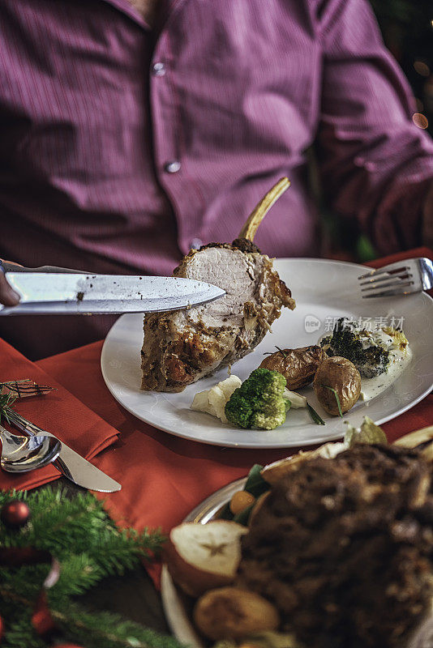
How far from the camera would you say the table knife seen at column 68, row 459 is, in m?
about 0.669 m
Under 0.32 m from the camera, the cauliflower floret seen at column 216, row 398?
no
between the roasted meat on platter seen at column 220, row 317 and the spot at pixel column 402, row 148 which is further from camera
the spot at pixel column 402, row 148
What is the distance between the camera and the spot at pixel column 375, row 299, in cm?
about 85.3 cm
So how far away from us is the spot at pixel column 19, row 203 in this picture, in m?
about 1.045 m
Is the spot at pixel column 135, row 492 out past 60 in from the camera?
no
